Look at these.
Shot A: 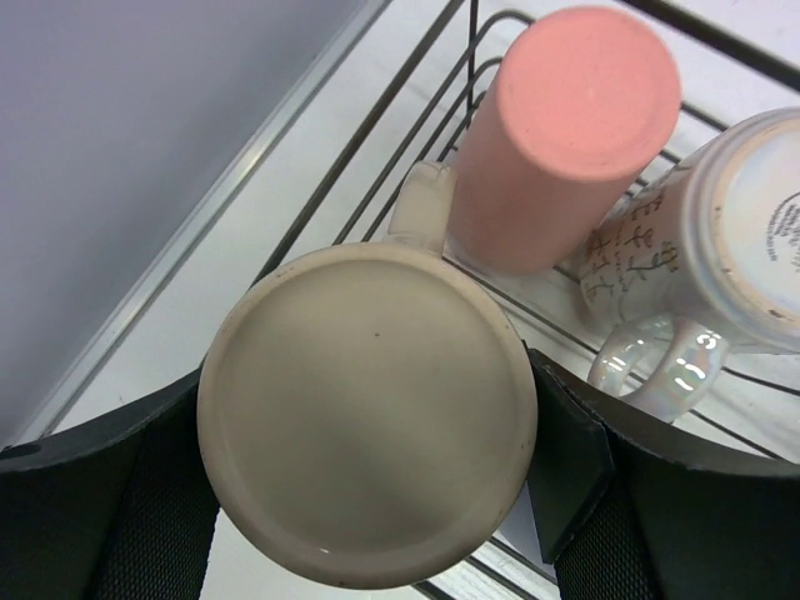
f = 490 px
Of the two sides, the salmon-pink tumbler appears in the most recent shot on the right.
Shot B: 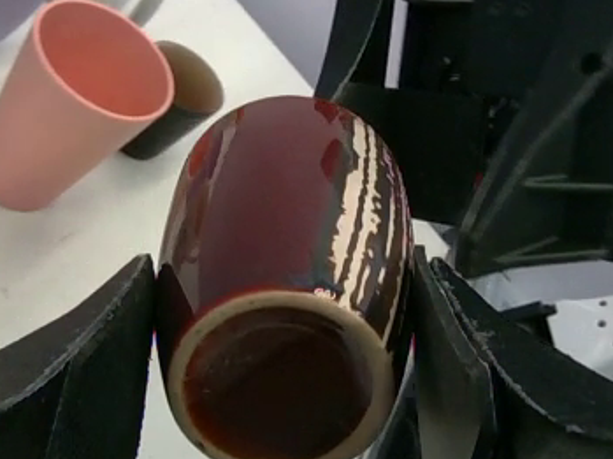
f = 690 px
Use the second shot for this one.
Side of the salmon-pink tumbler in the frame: left.
